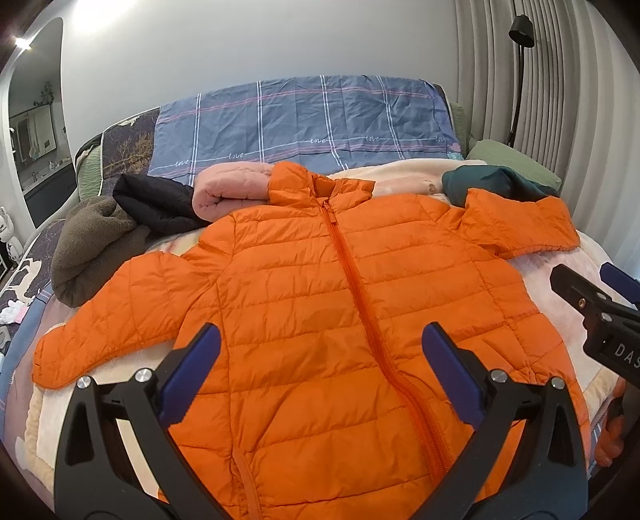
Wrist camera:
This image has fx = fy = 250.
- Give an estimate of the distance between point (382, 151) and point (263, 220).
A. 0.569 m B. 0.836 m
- B
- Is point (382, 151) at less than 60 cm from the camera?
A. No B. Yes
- A
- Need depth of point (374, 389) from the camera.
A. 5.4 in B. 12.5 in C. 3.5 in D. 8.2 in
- D
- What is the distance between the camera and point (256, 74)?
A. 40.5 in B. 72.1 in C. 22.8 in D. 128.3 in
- A
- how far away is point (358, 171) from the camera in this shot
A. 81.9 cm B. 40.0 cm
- A
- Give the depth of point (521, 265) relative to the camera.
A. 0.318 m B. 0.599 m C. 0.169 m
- A
